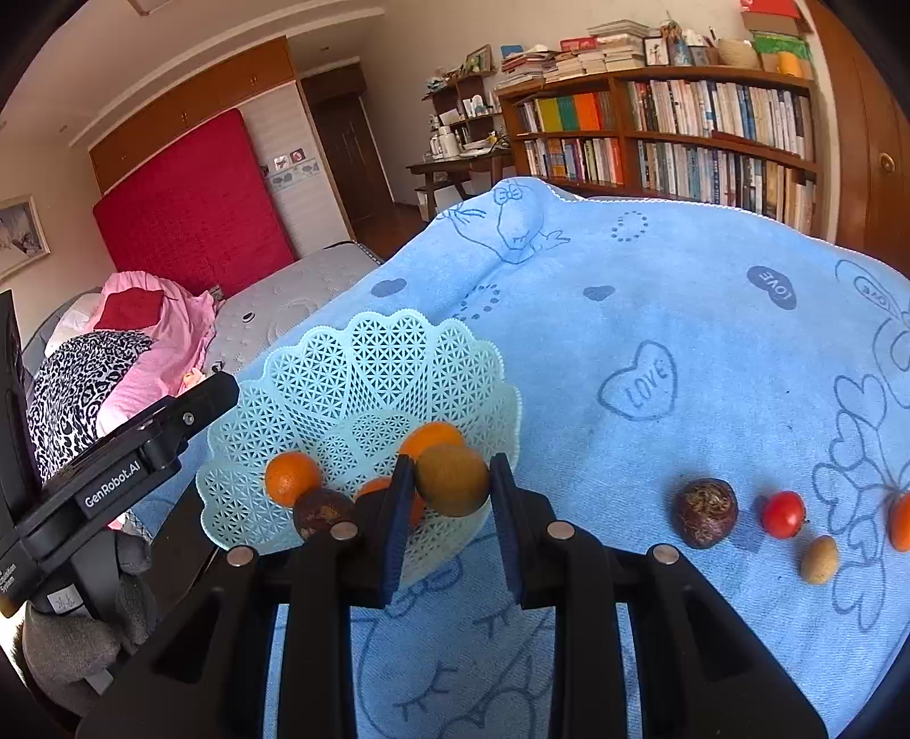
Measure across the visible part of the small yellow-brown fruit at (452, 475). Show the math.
Actual span ≈ 2.6 cm
Endpoints: (452, 444), (452, 517)
Apparent span = 517 - 444 = 73 px
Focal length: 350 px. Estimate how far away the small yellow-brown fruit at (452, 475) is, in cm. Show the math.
Depth = focal length * actual span / apparent span = 350 * 2.6 / 73 = 12.5 cm
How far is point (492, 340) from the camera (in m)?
0.301
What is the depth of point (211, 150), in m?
2.060
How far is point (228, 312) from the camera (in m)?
1.846
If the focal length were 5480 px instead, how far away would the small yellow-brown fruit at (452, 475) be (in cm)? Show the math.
Depth = focal length * actual span / apparent span = 5480 * 2.6 / 73 = 195.2 cm
